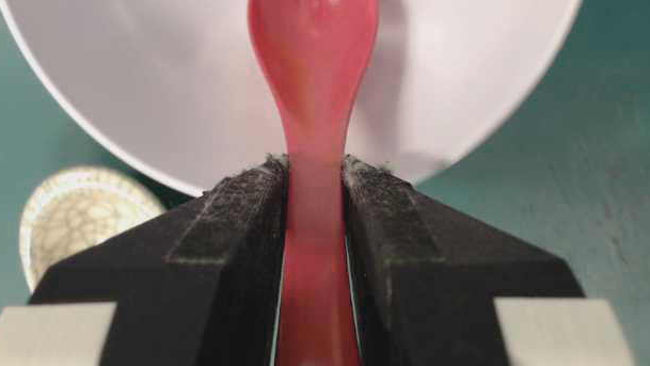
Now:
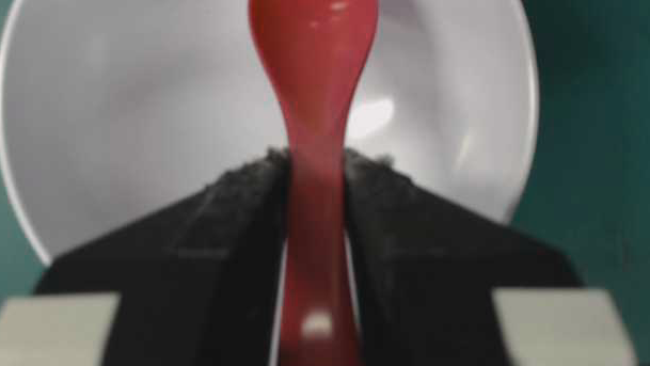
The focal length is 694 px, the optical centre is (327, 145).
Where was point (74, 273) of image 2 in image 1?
on the gripper
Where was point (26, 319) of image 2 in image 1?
on the gripper
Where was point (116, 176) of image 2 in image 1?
out of view
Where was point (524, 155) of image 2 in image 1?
out of view
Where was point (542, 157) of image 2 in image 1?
out of view
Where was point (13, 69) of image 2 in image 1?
out of view
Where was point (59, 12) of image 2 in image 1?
out of view
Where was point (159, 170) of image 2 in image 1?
out of view
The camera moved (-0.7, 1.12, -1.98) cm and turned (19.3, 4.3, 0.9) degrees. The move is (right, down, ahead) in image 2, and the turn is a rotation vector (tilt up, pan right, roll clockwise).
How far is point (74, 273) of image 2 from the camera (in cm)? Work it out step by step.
In image 1: it moves with the camera, so can't triangulate
Depth ≈ 8.0 cm
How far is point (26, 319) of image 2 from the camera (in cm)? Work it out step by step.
In image 1: it moves with the camera, so can't triangulate
Depth ≈ 7.2 cm
